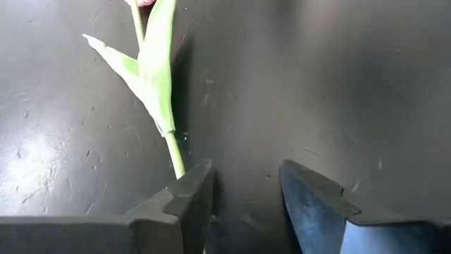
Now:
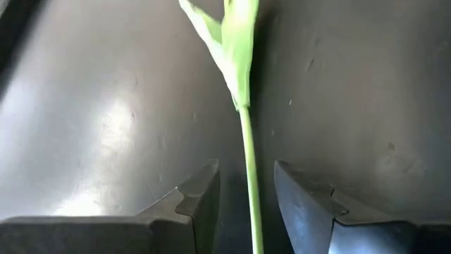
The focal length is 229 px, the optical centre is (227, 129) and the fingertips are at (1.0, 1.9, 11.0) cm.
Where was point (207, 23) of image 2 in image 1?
[121, 58]
